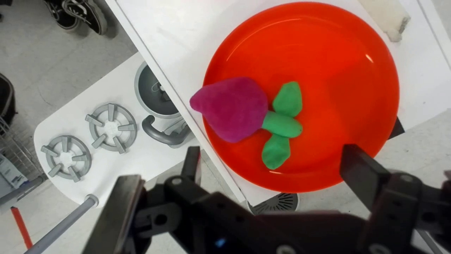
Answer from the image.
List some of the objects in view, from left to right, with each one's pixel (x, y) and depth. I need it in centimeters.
1. gray metal pole: [14, 194]; 104.6 cm
2. wire basket: [16, 144]; 115.3 cm
3. gray metal pole: [44, 243]; 59.0 cm
4. black sneaker: [69, 23]; 102.8 cm
5. purple plush beet toy: [235, 108]; 23.5 cm
6. red plate: [346, 75]; 25.2 cm

